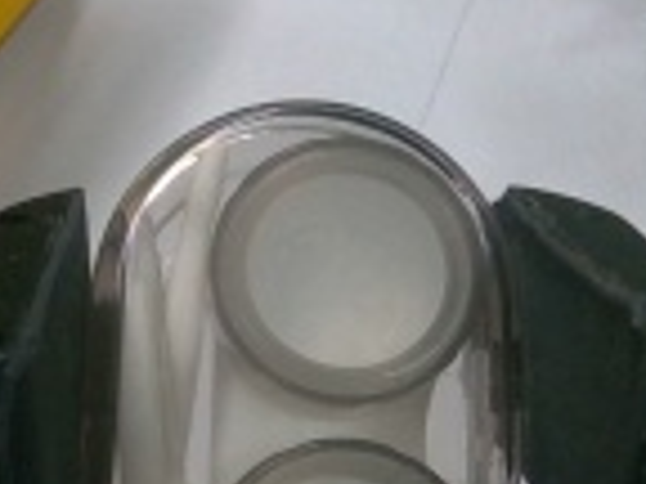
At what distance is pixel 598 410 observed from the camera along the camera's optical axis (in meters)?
0.090

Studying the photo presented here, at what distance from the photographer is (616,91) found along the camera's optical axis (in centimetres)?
32.8

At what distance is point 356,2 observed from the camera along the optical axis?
0.357 meters

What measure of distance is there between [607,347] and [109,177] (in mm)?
229

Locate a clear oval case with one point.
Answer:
[298,445]

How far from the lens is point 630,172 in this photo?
304mm

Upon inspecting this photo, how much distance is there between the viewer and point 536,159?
1.007 ft

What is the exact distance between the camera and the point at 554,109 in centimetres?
32.2

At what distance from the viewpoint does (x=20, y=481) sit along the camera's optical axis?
0.258 ft

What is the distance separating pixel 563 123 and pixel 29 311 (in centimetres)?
25.9

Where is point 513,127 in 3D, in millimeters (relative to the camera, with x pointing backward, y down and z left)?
(-316, -35, -58)

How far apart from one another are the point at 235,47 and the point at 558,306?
0.851 ft

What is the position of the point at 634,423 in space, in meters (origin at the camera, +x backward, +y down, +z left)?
(-0.084, 0.016, -0.026)

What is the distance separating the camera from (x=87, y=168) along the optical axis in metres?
0.298

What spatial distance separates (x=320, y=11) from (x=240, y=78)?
44 mm
